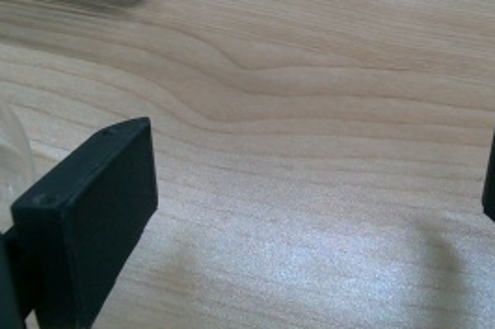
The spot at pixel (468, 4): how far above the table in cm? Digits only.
0.0
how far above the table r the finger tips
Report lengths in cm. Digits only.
1.7
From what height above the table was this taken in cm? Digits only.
11.1
